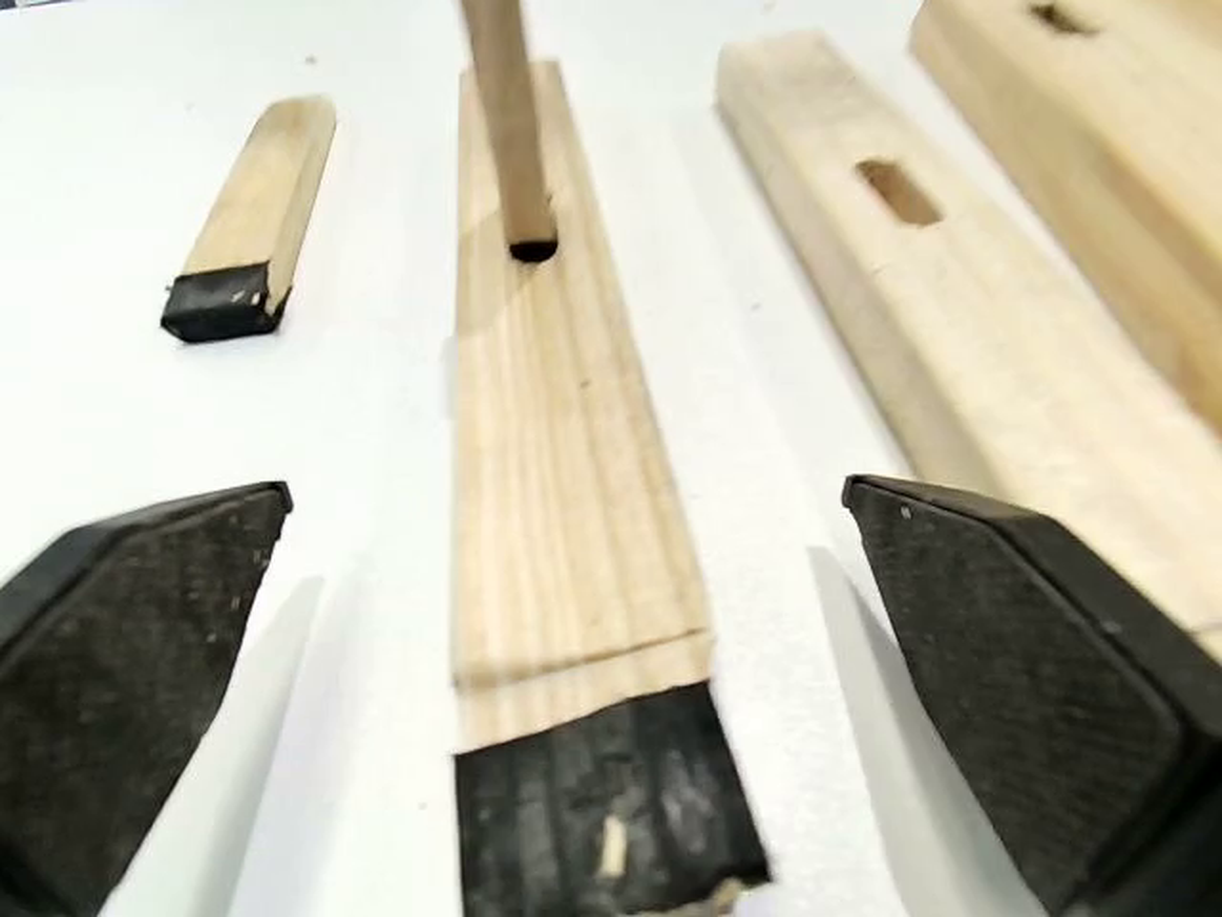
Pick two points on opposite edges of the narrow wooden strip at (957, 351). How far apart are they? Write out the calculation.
Physical size ≈ 5.2 cm
Endpoints: (890, 422), (1045, 260)
Size in pixels = √((1045 − 890)² + (422 − 260)²) = 224 px
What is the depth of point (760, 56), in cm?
20.0
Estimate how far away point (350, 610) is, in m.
0.11
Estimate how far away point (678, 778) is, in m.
0.08
